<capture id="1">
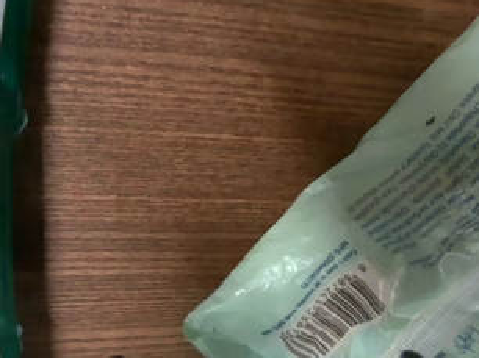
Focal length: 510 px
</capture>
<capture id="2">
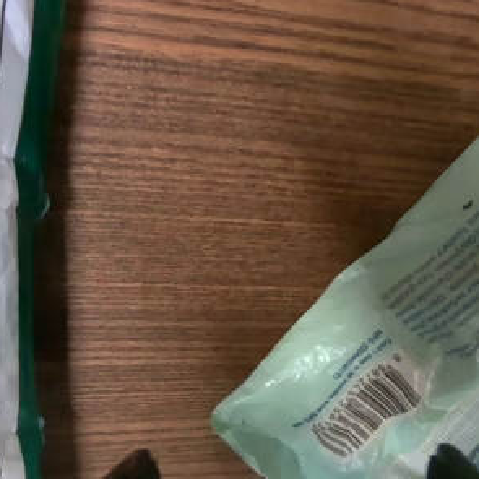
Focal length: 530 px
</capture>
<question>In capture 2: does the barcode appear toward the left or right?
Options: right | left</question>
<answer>right</answer>
